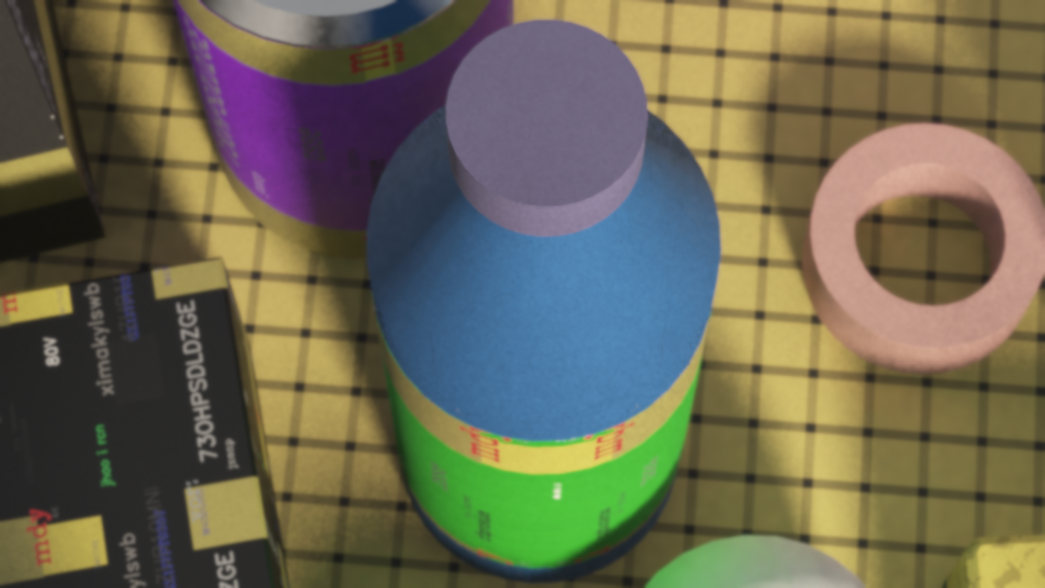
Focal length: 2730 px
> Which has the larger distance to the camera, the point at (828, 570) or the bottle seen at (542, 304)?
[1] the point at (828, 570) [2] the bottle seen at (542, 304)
1
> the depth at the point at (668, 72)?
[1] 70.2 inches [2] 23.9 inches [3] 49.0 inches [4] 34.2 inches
2
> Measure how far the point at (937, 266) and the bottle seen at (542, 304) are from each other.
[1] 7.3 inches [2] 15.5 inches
1
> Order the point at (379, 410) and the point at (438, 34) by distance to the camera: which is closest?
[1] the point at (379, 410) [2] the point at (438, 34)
2
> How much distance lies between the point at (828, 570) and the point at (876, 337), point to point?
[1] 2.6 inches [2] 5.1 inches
1
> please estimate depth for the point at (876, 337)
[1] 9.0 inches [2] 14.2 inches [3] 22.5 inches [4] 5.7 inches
3
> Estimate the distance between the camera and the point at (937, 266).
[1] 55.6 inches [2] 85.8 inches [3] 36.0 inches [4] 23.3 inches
4
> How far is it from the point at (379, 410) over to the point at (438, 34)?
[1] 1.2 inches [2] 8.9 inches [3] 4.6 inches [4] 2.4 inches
3
